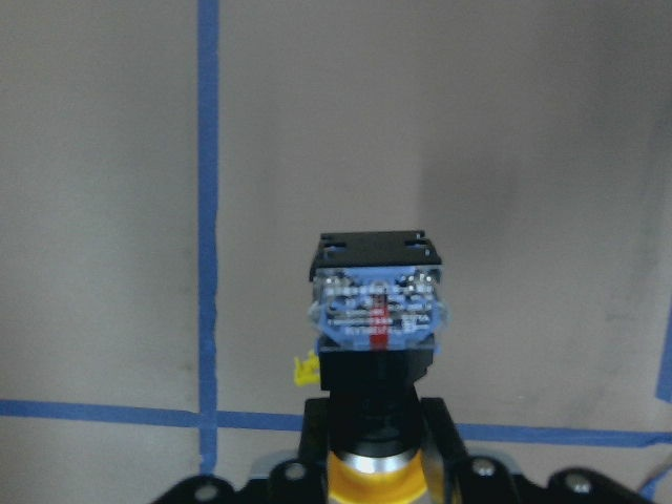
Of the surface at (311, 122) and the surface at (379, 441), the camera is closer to the surface at (379, 441).
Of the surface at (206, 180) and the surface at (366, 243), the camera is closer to the surface at (366, 243).
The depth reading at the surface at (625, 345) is 25.5 cm.
